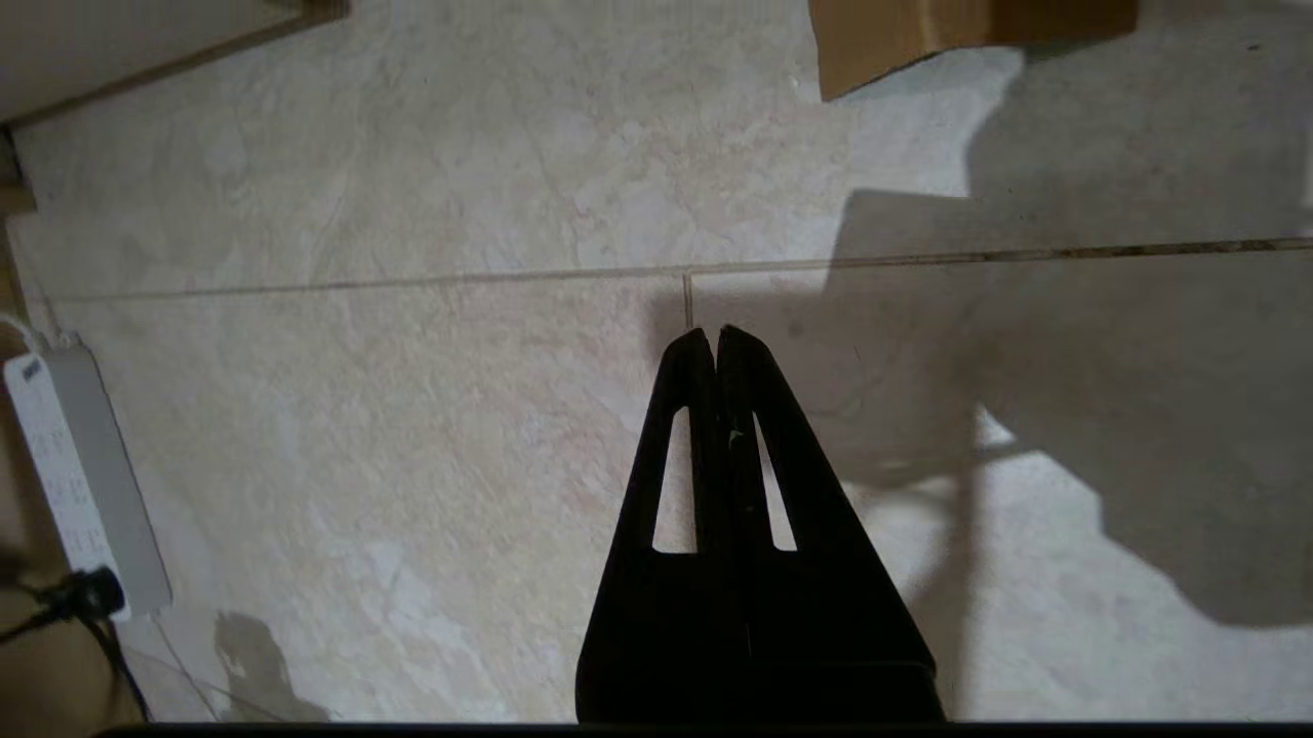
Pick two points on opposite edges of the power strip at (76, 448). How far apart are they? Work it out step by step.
Real size ≈ 21.8 cm
Edge pixels: (43, 353), (135, 614)
Size in pixels = √((135 - 43)² + (614 - 353)²) = 277 px
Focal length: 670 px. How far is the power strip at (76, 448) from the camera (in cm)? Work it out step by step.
Depth = focal length · real size / size in pixels = 670 · 21.8 / 277 = 52.7 cm
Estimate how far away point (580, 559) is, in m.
0.325
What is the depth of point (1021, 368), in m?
0.215
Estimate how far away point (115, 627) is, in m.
0.629
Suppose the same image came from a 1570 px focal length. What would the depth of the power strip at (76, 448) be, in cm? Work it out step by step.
Depth = focal length · real size / size in pixels = 1570 · 21.8 / 277 = 123.6 cm
